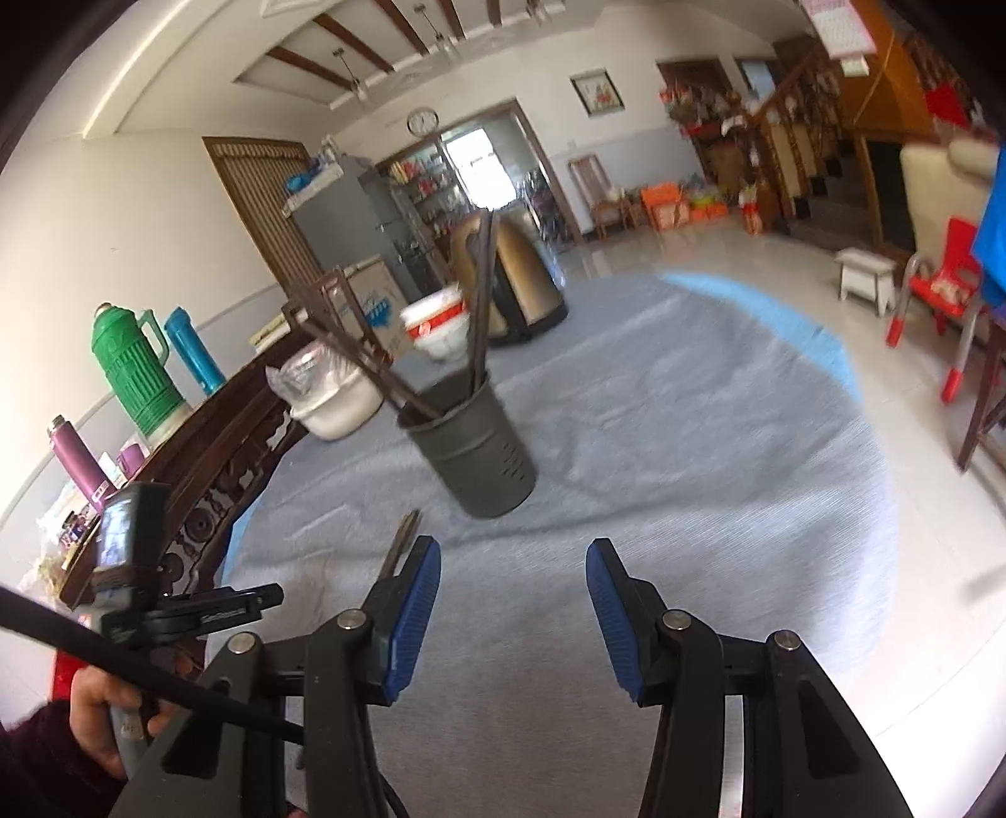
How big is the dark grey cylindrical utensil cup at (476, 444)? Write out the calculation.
True size ≈ 12.2 cm
Edge pixels: (431, 386), (520, 502)
Size in pixels = √((520 - 431)² + (502 - 386)²) = 146 px
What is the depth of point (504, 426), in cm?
29.2
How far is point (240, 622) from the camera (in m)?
0.184
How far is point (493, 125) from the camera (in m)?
3.385
